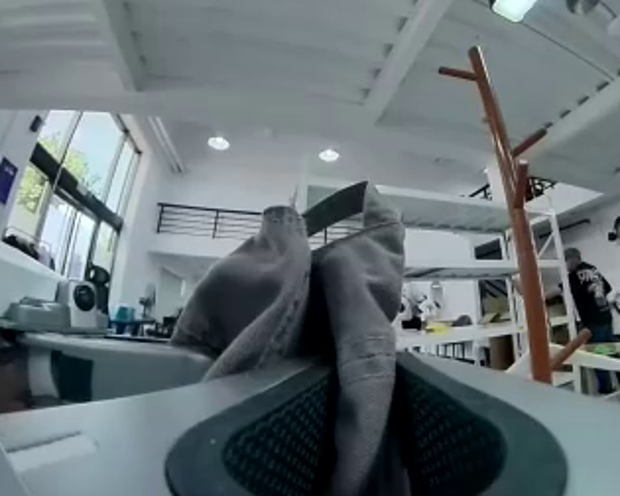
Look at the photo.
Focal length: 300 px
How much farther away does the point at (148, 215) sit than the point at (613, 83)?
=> 5.82 metres
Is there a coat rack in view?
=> Yes
